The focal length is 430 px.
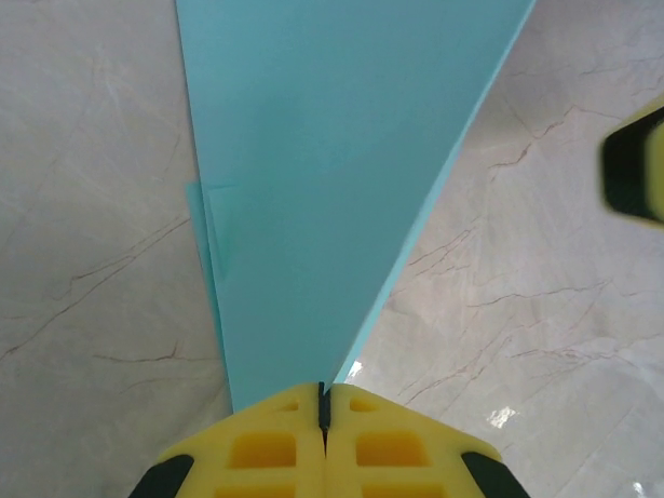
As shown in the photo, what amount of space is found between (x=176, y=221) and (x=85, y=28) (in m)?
0.04

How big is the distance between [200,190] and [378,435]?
0.07 meters

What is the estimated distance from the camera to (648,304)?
23.3 cm

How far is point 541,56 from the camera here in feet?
0.59

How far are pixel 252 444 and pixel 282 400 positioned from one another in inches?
0.47

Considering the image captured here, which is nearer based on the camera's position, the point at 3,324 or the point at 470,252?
the point at 3,324

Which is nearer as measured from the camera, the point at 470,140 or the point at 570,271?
the point at 470,140

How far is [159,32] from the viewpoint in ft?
0.32

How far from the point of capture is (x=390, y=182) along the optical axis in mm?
132

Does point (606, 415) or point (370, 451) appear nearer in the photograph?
point (370, 451)

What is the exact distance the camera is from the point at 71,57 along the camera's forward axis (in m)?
0.09

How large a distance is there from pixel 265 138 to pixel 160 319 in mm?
52

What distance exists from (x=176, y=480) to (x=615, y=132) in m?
0.10

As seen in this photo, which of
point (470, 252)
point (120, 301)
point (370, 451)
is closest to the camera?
point (370, 451)

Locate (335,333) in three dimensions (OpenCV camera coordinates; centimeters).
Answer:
(0.1, 2.4, 12.0)

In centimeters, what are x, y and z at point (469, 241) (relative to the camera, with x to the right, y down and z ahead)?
(4.9, -0.3, 15.4)

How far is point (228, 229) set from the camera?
0.348ft

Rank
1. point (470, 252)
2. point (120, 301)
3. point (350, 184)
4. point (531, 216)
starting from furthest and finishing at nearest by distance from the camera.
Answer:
1. point (531, 216)
2. point (470, 252)
3. point (350, 184)
4. point (120, 301)

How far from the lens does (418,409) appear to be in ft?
0.46

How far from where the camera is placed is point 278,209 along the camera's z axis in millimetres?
113

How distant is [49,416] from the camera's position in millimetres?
84

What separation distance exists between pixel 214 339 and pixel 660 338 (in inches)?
10.05

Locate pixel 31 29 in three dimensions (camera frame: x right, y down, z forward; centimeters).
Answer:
(-6.1, -4.4, 8.3)
